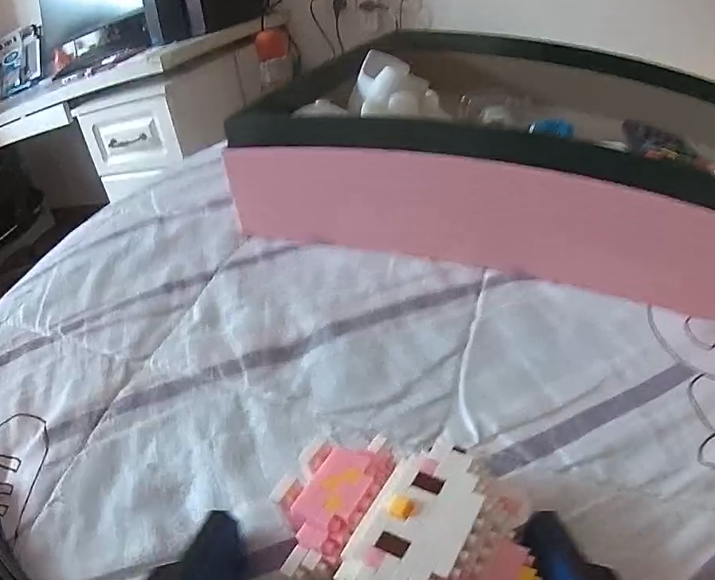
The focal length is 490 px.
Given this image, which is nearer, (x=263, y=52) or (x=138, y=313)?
(x=138, y=313)

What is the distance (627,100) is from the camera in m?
0.31

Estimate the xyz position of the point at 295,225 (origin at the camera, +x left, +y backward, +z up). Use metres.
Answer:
(0.027, -0.213, 0.029)

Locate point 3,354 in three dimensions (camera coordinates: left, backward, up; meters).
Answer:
(0.160, -0.180, -0.019)

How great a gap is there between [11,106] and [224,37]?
731mm

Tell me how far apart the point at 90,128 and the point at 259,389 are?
1.10m

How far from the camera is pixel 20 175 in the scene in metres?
1.43

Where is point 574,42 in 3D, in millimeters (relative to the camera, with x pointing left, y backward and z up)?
(-514, -1030, 647)

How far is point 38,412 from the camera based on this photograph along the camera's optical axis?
0.490 ft

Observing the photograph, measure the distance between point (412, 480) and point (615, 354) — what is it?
0.09 m

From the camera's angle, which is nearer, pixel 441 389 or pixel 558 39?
pixel 441 389

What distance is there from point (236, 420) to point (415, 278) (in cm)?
8.6

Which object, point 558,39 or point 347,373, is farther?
point 558,39

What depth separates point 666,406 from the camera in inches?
5.00

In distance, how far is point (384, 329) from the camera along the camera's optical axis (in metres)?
0.16

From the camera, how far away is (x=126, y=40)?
1267 millimetres

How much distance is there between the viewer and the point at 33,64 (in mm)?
1480

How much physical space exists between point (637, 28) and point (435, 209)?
117.7cm

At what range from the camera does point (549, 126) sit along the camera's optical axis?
276mm

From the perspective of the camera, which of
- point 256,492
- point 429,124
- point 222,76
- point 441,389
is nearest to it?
point 256,492

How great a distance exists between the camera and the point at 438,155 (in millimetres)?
171

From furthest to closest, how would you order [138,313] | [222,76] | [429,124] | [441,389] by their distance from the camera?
[222,76] > [138,313] > [429,124] > [441,389]

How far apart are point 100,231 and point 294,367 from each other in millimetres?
171
